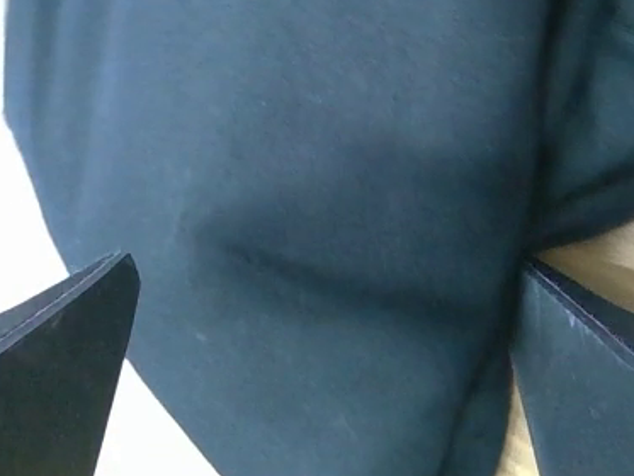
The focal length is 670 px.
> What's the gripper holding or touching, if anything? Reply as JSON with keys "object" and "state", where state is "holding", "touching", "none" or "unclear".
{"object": "dark blue-grey fabric", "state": "unclear"}
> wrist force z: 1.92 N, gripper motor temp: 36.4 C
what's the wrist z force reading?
The wrist z force reads 1.92 N.
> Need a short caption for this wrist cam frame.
Dark cloth close-up between gripper fingers
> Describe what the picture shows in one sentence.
A close-up of dark blue-grey fabric with soft folds fills most of the view, with dark gripper fingers at the left and right edges, a bright white area at lower left and a tan surface at right.
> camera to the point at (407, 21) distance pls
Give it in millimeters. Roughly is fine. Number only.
118
